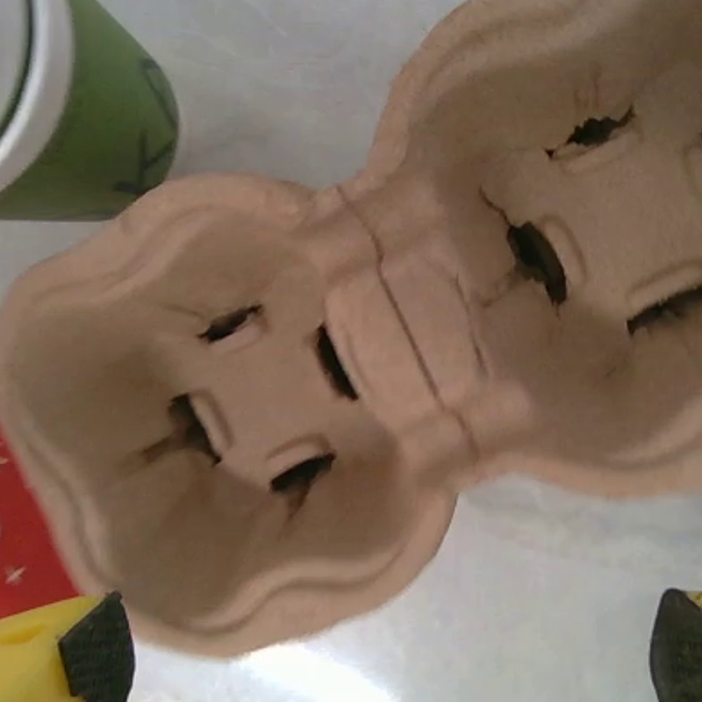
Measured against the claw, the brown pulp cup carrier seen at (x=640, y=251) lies right.
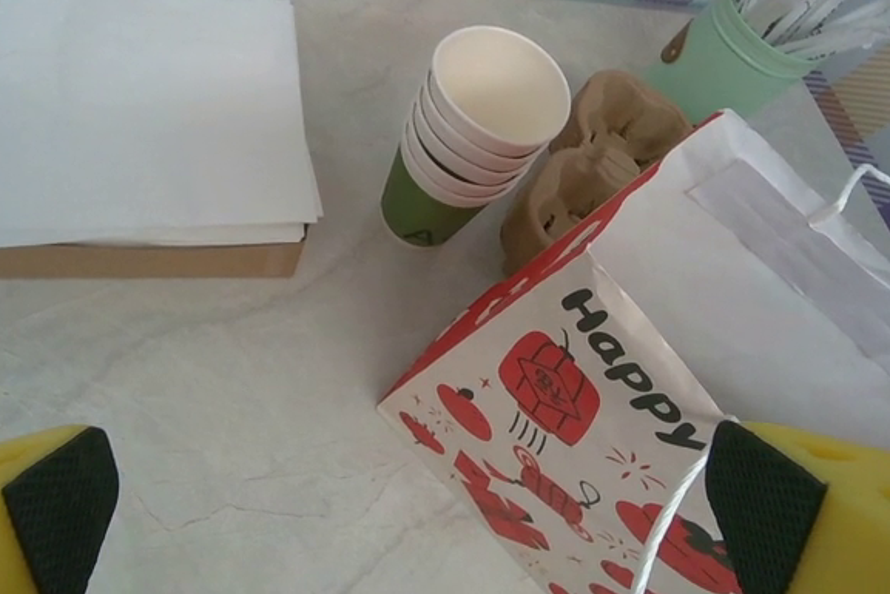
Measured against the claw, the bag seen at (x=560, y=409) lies right.
